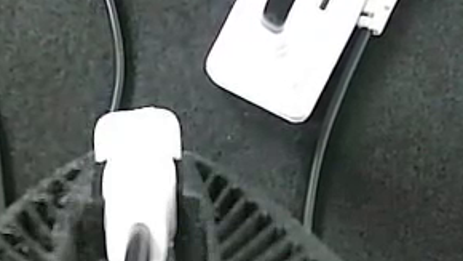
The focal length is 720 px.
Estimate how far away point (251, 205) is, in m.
0.117
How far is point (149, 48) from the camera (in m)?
0.206
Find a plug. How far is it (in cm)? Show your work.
Position in the image: (136, 149)
Endpoints: (102, 191), (174, 191)
Size in pixels = 174 - 102 = 72 px
Real size: about 1.2 cm
Distance = focal length * real size / size in pixels = 720 * 1.2 / 72 = 12.0 cm
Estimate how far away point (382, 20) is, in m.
0.194
